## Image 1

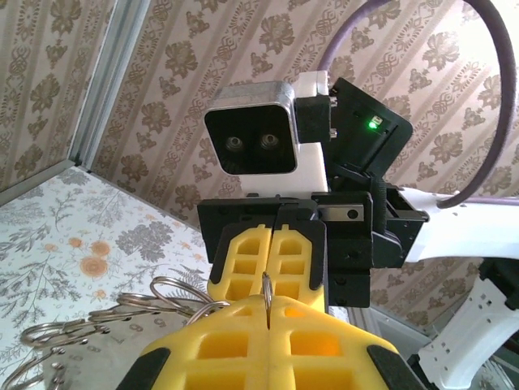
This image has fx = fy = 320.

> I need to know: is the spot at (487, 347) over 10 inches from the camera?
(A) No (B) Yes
B
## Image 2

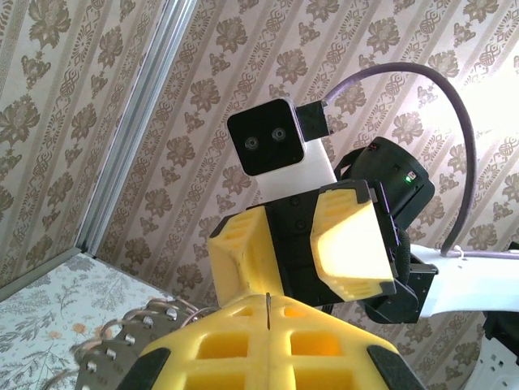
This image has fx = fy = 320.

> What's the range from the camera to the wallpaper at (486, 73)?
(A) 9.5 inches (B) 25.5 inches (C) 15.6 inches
B
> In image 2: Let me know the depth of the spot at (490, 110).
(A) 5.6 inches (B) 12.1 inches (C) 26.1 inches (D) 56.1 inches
C
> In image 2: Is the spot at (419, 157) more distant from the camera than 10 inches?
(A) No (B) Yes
B
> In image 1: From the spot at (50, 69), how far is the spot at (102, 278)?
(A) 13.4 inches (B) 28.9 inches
A
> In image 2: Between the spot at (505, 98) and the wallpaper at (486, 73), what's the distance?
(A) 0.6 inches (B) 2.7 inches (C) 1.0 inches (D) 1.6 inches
B
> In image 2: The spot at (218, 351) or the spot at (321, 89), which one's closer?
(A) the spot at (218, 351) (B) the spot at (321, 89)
A
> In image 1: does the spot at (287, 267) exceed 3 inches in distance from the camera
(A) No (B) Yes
B
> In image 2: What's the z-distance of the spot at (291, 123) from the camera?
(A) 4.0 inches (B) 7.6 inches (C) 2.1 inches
B
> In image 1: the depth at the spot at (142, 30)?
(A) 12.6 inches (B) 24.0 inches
B
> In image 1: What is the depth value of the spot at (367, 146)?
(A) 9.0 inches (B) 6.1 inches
A
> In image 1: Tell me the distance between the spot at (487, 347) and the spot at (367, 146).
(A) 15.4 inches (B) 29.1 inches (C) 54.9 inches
A
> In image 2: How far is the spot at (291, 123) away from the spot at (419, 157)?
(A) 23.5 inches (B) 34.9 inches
A
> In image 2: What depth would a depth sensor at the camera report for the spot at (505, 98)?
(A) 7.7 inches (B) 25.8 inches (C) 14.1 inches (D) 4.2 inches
B
